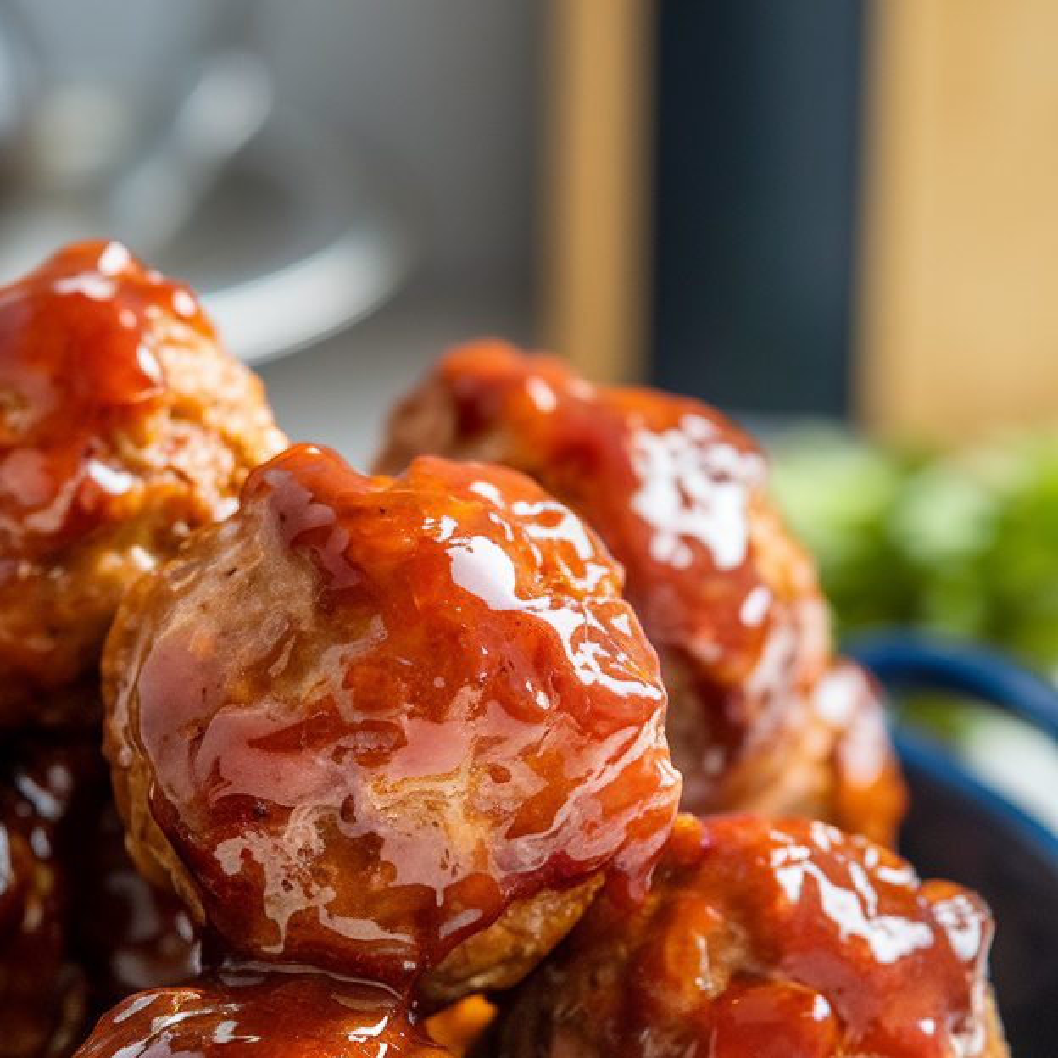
What's the distance to the glazed meatball located at (387,721) from the camera position? Answer: 11.4 inches from the camera.
What's the distance from my viewpoint to the spot at pixel (292,499)? Answer: The camera is 11.7 inches from the spot at pixel (292,499).
Looking at this photo, what's the depth of the spot at pixel (619,929)? Answer: Close to 12.3 inches.
What depth does the camera see the spot at pixel (263,826) at? Answer: I'd say 11.5 inches.
does the spot at pixel (723,758) exceed 30 inches in distance from the camera
Reply YES or NO. Answer: NO
How far would I have to move to get from the spot at pixel (292,499) to the glazed meatball located at (387,721) in a straight line? Answer: Straight line: 0.7 inches.
